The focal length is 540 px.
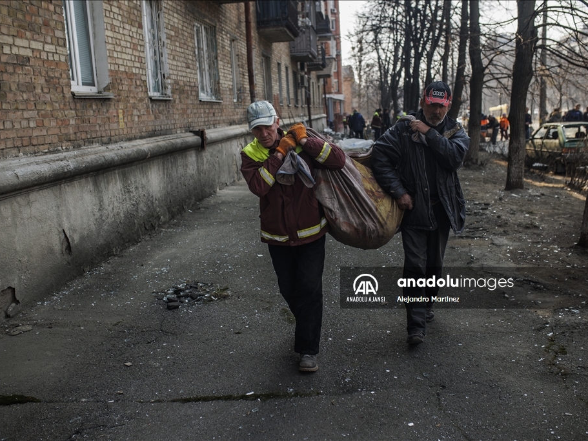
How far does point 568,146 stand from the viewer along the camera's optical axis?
523 inches

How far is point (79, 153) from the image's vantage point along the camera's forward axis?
5.43m

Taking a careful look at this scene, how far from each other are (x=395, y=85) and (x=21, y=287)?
86.9ft

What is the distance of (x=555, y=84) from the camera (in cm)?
868

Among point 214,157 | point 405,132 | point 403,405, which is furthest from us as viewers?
point 214,157

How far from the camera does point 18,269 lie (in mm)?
4387

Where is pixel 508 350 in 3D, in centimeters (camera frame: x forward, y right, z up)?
(360, 143, -87)

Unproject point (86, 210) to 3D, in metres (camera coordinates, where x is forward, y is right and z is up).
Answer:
(5.51, -2.13, 0.11)

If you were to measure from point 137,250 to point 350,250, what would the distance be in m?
2.49

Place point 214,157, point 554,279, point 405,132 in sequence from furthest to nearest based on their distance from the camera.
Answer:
point 214,157, point 554,279, point 405,132

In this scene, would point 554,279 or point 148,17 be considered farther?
point 148,17

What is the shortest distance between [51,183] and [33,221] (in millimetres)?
426

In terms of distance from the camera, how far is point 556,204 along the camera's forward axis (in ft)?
29.2

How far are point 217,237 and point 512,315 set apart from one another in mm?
3867

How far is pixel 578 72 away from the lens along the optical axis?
7390mm

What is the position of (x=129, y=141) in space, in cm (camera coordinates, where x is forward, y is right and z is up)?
(676, -207, 99)

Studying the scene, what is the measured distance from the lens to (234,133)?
11.3m

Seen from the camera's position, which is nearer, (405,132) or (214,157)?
(405,132)

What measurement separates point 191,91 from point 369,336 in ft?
21.8

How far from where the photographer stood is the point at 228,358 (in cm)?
367

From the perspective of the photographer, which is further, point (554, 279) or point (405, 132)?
point (554, 279)

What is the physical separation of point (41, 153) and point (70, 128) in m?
0.60

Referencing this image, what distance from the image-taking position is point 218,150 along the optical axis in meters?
10.4
